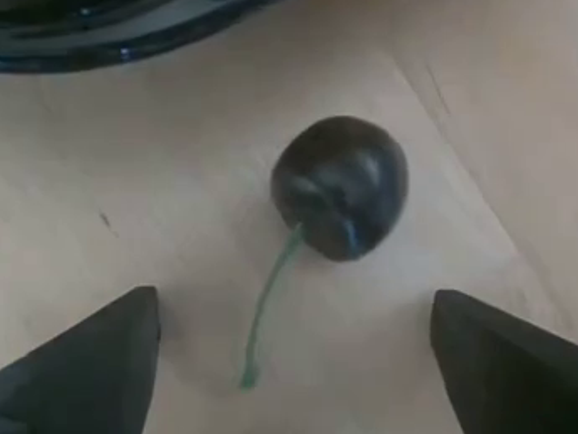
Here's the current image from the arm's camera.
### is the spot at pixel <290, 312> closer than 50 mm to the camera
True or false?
False

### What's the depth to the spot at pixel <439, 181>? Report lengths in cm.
Around 11.0 cm

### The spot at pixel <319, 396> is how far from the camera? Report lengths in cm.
Around 10.3 cm

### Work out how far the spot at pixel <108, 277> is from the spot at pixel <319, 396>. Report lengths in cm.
Around 4.7 cm

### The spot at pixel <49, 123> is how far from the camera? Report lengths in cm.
Around 10.7 cm

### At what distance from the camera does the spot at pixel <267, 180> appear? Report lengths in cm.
Around 10.8 cm

